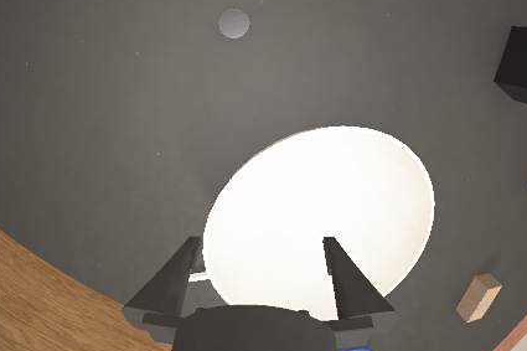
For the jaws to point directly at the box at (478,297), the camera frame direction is down.
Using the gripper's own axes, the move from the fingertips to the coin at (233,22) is 0.025 meters to the left, 0.099 meters up and 0.127 meters forward.
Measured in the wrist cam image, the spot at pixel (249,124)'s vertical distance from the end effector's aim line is 0.016 meters up.
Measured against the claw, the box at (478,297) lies right.
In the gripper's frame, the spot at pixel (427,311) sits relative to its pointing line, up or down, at 0.299 meters down.
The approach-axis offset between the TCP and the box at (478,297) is 0.108 meters.
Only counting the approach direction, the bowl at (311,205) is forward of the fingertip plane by 0.113 meters.
